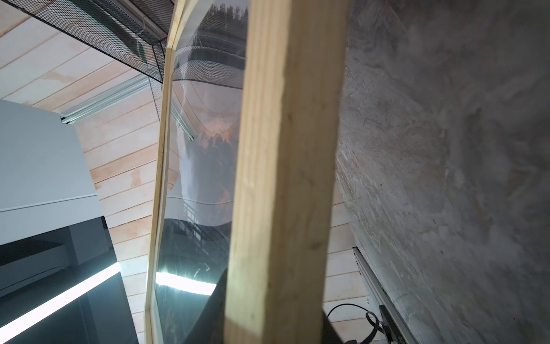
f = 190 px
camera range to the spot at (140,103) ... 74.1 centimeters
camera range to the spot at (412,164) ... 14.3 centimeters
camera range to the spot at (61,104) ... 72.4 centimeters
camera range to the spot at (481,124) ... 8.3 centimeters
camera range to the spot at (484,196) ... 9.2 centimeters
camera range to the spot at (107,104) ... 76.0 centimeters
